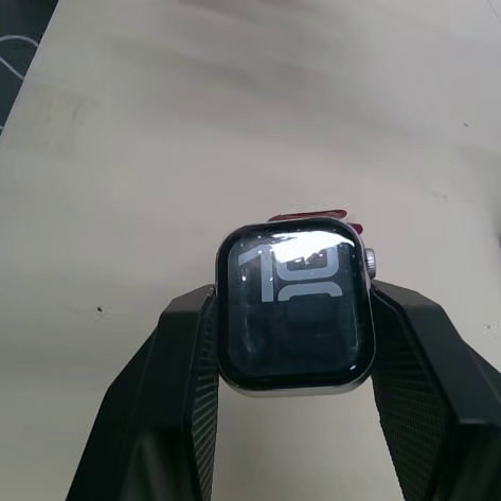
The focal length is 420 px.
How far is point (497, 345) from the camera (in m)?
0.201
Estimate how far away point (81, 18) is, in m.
0.226
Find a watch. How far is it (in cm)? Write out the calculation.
Position in the image: (297, 303)
Edge pixels: (218, 309), (369, 303)
Apparent size = √((369 − 218)² + (309 − 303)²) = 151 px
Physical size ≈ 3.2 cm
Depth = focal length × physical size ÷ apparent size = 420 × 3.2 ÷ 151 = 8.9 cm
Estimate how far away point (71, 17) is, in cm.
22.4
